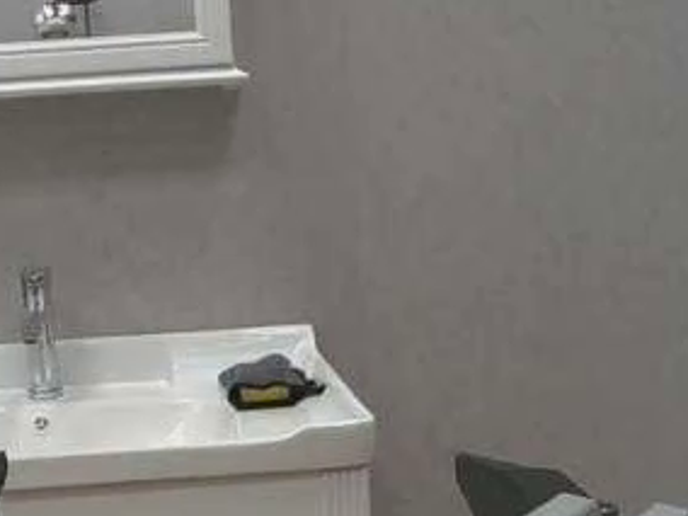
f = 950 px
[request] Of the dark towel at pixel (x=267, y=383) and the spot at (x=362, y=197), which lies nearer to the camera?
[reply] The dark towel at pixel (x=267, y=383).
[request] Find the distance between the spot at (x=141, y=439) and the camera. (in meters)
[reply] 1.156 m.
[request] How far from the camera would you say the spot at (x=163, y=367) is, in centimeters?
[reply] 135.7 cm.
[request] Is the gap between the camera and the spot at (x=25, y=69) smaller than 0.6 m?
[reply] No.
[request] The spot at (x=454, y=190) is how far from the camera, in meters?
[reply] 1.426 m.
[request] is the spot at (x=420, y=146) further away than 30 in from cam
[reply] Yes.
